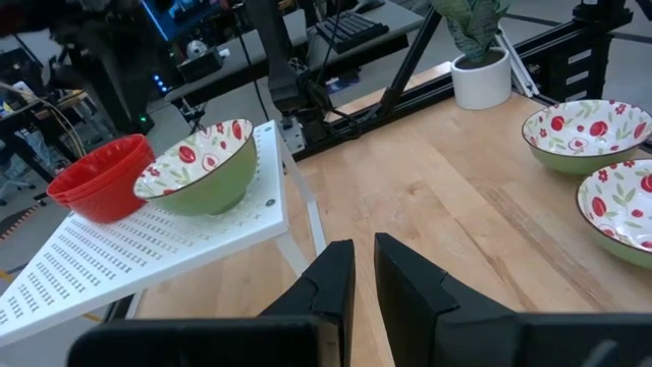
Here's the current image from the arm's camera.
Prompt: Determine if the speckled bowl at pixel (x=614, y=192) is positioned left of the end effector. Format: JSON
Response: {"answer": false}

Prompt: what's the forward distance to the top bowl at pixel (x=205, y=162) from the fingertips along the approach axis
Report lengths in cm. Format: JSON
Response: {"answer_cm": 25.2}

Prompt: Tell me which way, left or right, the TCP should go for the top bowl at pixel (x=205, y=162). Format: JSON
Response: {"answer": "left"}

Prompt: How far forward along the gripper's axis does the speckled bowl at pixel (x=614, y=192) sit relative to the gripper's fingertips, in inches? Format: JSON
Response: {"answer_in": 8.1}

